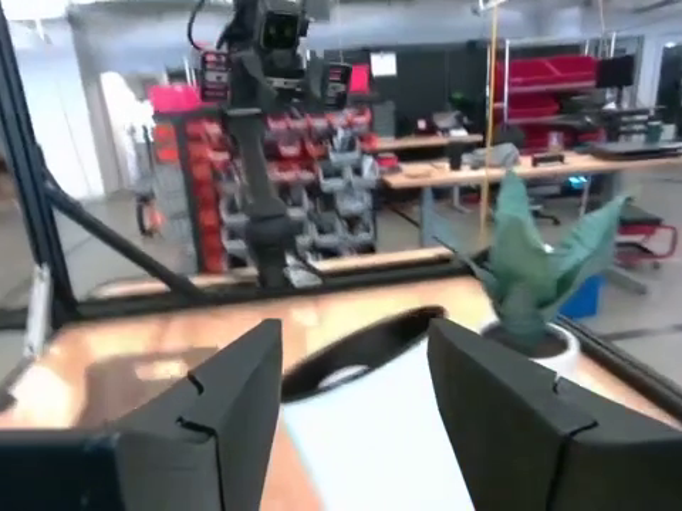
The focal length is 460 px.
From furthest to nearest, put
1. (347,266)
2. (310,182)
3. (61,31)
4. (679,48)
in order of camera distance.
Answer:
(679,48) > (61,31) > (310,182) > (347,266)

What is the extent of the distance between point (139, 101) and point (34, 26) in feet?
3.866

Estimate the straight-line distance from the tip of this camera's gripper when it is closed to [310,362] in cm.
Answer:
18.6

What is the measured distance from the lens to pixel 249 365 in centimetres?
7.7

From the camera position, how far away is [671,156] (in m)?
2.596

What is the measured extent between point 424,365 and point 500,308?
0.926ft

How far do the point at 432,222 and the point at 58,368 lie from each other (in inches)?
98.19

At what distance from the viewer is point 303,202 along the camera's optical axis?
2445 millimetres

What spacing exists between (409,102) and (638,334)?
3268mm

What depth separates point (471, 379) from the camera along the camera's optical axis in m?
0.085

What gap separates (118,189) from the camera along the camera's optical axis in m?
4.801

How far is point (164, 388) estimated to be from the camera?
471mm

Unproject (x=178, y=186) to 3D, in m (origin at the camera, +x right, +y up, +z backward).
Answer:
(-0.978, 0.413, -2.686)

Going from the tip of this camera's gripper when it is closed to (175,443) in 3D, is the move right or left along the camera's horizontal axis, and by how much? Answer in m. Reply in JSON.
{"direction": "left", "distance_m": 0.019}

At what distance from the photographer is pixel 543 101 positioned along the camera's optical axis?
187.28 inches

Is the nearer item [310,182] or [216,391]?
[216,391]

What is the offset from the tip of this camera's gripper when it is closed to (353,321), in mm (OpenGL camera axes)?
(14, -81, -586)

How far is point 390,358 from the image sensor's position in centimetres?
21.2

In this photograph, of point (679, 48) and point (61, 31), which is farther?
point (679, 48)

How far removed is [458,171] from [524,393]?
2.731 m

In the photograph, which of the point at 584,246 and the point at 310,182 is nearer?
the point at 584,246

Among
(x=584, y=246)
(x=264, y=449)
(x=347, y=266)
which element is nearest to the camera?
(x=264, y=449)

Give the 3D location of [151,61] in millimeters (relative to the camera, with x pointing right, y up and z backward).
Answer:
(-1943, 1985, -4542)

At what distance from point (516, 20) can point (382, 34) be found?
1.511 metres

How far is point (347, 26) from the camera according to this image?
4.653 m

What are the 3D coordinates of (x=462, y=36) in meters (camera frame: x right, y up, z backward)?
(1.271, 2.312, -4.906)

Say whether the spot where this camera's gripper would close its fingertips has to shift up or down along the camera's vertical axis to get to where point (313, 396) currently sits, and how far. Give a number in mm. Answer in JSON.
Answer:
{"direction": "down", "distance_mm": 46}
